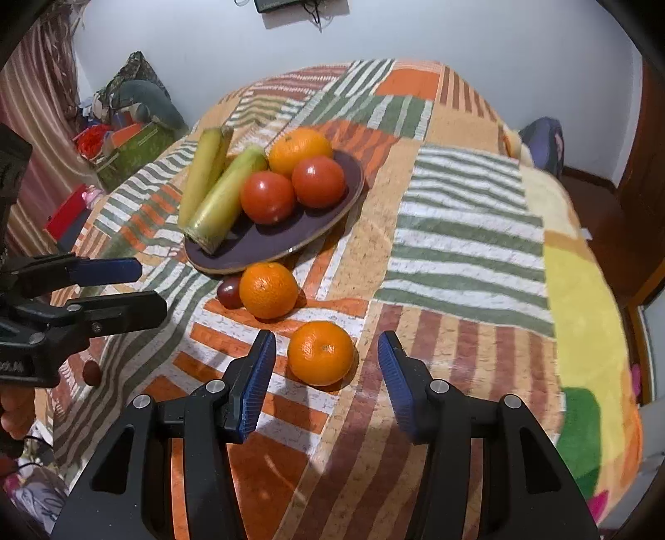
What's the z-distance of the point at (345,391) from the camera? 12.6 cm.
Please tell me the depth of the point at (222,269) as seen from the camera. 18.4 cm.
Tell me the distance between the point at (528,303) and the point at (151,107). 178.3 cm.
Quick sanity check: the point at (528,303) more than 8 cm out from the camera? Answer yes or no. Yes.
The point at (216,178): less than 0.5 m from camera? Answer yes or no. Yes.
